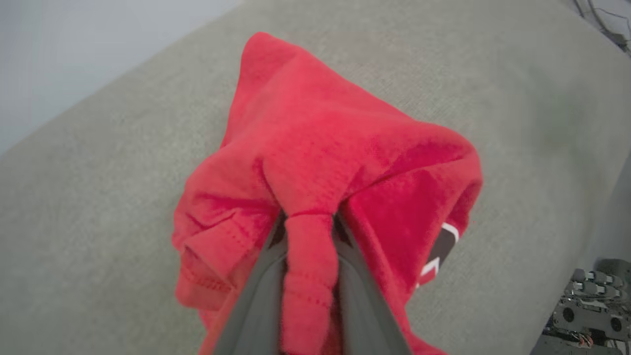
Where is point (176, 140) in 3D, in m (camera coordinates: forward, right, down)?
(0.238, -0.136, -0.030)

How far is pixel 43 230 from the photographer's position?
204 millimetres

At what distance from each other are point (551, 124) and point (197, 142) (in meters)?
0.393

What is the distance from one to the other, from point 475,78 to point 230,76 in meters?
0.289

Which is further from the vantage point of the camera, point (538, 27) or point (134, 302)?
point (538, 27)

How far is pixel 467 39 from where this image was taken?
1.028 ft

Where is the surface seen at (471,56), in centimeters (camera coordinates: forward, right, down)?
(29.9, 19.9, -14.4)

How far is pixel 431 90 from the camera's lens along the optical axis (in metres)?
0.271

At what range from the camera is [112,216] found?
0.207 metres

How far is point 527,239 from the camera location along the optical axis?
0.725ft

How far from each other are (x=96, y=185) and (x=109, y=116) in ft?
0.277

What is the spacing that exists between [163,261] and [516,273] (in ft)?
1.003

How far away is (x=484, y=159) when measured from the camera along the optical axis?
24.5cm

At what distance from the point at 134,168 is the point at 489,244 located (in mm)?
339

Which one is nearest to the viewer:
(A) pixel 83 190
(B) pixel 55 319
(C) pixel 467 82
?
(B) pixel 55 319

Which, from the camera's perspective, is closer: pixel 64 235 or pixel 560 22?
pixel 64 235

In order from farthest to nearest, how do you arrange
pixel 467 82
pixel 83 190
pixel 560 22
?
1. pixel 560 22
2. pixel 467 82
3. pixel 83 190

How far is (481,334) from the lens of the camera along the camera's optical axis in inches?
7.59

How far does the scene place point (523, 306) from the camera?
20.2 cm

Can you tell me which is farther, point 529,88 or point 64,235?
point 529,88

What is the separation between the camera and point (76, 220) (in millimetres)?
207

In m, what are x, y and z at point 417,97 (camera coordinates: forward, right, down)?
(0.265, 0.114, -0.081)

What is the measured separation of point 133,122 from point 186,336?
21.4cm
